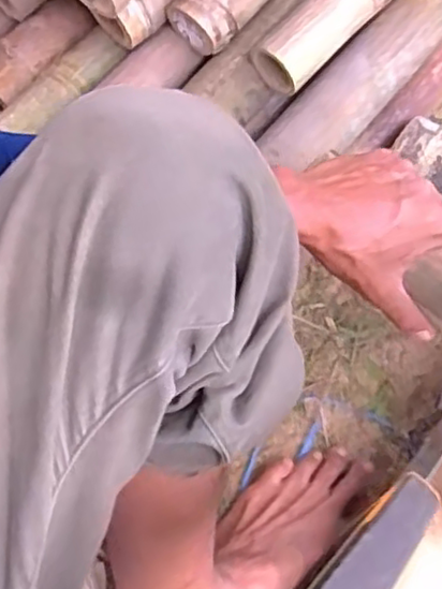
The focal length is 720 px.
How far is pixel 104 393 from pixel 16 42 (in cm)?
52.9

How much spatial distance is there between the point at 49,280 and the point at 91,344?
1.28 inches

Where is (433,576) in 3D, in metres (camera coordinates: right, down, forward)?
(0.148, 0.192, 0.525)

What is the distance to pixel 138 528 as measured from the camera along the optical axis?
44.9 cm

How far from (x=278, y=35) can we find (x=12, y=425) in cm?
43.9

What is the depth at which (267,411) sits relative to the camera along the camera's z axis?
1.208 ft

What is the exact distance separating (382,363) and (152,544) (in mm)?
317

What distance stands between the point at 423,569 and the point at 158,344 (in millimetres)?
329

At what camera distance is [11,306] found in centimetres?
30.0

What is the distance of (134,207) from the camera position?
27.8cm

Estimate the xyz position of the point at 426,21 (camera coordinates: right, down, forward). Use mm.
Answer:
(199, -264, 666)

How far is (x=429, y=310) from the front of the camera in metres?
0.522

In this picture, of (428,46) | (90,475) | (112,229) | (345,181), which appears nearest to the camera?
(112,229)

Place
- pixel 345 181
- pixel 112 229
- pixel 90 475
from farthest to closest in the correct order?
pixel 345 181, pixel 90 475, pixel 112 229

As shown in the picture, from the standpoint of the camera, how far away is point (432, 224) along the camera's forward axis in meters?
0.499

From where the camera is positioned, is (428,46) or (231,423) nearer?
(231,423)

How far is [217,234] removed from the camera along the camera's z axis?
28.9 centimetres

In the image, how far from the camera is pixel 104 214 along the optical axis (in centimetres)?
28.0

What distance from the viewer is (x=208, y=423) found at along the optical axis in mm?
349

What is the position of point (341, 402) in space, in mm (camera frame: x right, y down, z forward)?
(113, 99, 691)

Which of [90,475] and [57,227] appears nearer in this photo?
[57,227]

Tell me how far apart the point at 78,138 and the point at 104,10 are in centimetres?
37.1
